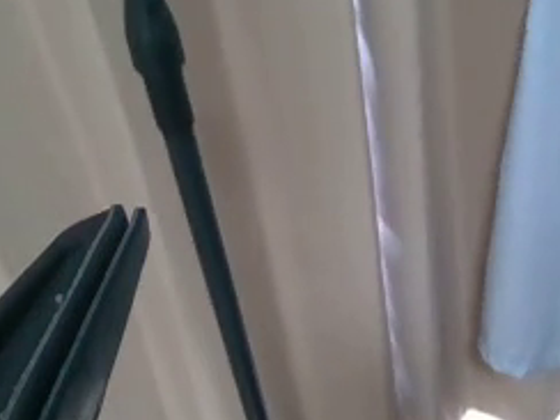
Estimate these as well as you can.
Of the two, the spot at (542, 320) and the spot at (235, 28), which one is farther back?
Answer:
the spot at (542, 320)
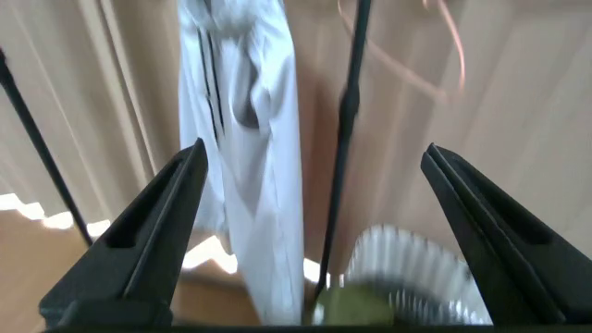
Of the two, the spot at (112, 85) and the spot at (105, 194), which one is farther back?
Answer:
the spot at (105, 194)
